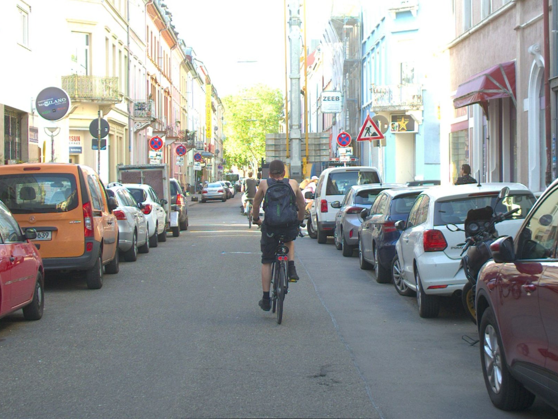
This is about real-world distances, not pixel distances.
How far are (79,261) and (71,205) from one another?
2.57 feet

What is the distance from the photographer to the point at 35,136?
33.5m

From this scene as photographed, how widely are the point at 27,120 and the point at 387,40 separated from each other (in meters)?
24.0

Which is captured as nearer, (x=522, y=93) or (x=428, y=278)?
(x=428, y=278)

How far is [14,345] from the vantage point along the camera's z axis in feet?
37.8

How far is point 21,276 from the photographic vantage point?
11.8m

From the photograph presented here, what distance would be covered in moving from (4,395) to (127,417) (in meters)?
1.29

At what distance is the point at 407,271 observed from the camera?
1628 cm

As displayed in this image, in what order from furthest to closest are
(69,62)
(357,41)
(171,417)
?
(357,41), (69,62), (171,417)

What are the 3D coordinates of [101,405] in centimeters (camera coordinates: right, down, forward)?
(-124, 136, 834)

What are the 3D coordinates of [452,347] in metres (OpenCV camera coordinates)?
(1.66, 1.31, 11.47)

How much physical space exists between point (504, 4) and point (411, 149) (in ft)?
73.5

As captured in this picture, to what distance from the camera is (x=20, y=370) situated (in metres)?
9.97

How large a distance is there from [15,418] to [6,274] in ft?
11.5

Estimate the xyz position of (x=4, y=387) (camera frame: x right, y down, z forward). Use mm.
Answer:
(-2083, 1340, 9070)

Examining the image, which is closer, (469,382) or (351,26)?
(469,382)

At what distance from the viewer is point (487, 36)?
29.8m

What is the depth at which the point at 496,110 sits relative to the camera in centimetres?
2829

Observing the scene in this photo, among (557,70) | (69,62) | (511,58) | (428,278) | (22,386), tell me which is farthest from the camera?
(69,62)

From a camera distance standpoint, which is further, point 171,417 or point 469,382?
point 469,382

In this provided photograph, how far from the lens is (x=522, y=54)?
84.6ft

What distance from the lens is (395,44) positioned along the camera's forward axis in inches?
2013

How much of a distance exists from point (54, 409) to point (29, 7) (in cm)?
2577
